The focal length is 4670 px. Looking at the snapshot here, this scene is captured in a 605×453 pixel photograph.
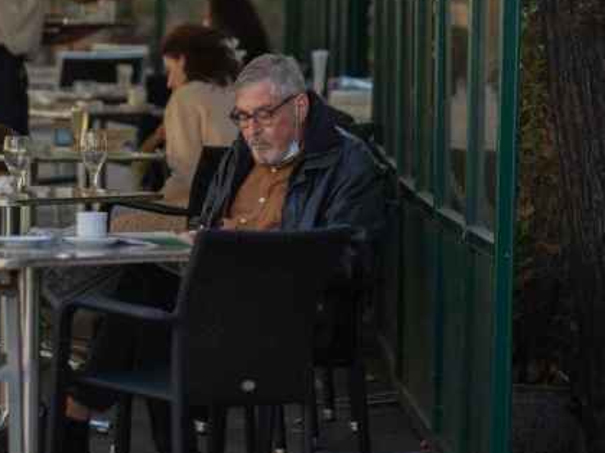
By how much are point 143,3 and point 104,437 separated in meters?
21.4

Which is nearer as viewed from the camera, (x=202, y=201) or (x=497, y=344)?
(x=497, y=344)

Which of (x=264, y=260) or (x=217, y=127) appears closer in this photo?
(x=264, y=260)

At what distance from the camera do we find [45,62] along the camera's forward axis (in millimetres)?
37946

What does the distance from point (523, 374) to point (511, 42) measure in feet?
9.14

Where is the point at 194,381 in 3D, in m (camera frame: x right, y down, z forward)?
(-0.29, 0.42, 12.60)

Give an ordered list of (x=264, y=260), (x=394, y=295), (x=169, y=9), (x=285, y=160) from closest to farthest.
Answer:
(x=264, y=260) → (x=285, y=160) → (x=394, y=295) → (x=169, y=9)

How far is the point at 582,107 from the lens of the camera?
14395 mm

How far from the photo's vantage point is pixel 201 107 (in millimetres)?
19169

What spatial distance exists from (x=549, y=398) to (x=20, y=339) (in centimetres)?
260

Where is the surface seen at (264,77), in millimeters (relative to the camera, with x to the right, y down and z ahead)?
(-118, -470, 14699)

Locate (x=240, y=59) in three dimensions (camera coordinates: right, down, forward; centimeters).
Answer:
(-33, -89, 2493)

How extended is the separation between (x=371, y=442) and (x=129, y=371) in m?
3.36

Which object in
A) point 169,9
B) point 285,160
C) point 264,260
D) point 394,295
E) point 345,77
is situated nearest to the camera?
point 264,260

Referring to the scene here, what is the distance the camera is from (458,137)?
49.7 feet

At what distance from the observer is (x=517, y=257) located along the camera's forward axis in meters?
16.1

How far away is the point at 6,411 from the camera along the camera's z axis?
1479 centimetres

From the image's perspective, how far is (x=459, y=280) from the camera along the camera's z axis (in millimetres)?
14859

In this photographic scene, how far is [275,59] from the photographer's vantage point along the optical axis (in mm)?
14864

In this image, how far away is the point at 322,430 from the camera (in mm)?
17038

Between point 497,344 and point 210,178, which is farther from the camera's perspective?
point 210,178

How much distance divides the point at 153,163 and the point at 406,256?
6.71 m

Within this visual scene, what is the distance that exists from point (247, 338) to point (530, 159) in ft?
13.6
